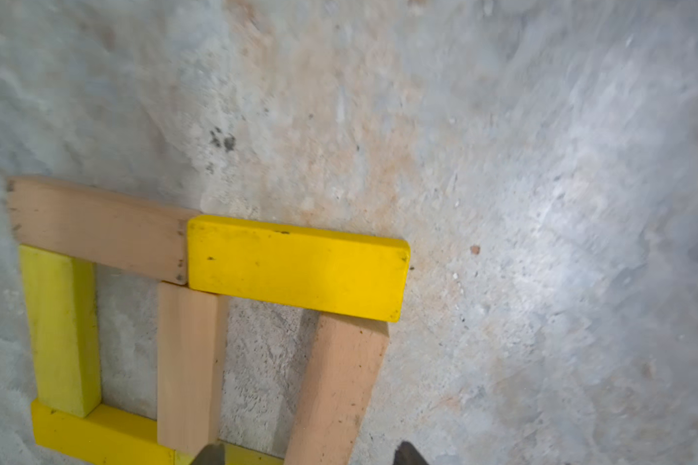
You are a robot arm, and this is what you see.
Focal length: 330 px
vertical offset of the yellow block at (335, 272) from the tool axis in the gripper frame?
up: 28 millimetres
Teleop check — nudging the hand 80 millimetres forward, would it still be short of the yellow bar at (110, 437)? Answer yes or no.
no
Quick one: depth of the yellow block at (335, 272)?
128 millimetres
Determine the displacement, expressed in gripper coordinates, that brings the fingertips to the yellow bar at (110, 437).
left: 108 millimetres; down: 71 millimetres; forward: 59 millimetres
